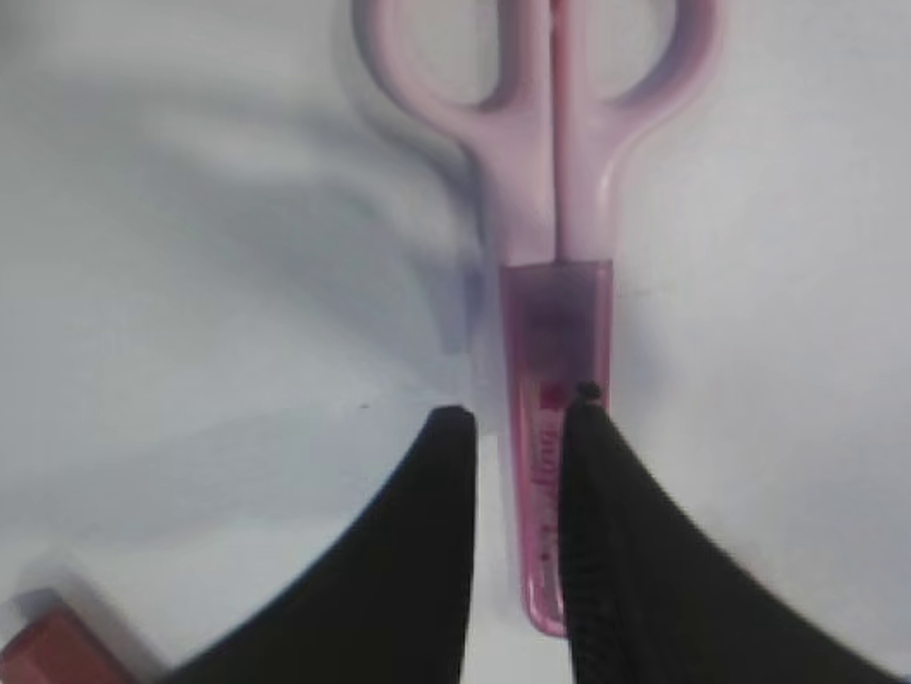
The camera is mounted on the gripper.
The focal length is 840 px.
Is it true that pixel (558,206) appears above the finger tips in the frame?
Yes.
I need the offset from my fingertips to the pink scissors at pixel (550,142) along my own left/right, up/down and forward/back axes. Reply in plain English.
The move is 0.2 inches to the right, 1.6 inches up and 1.1 inches forward.
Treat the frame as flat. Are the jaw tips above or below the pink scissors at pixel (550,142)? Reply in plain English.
The jaw tips appear below the pink scissors at pixel (550,142) in the frame.
